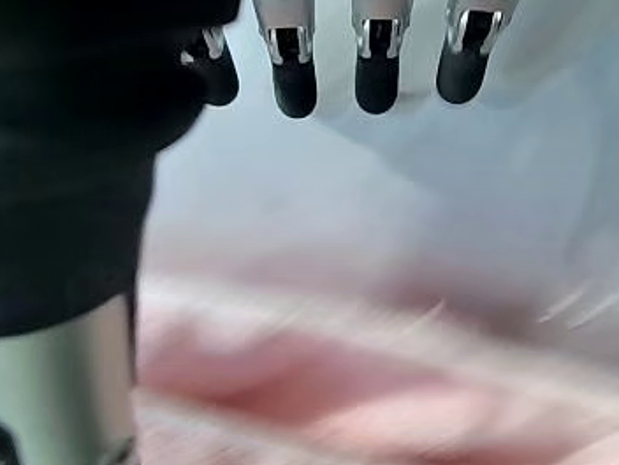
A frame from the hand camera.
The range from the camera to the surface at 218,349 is 211 millimeters.
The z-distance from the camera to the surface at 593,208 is 209 millimeters.
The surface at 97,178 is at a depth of 58 millimeters.
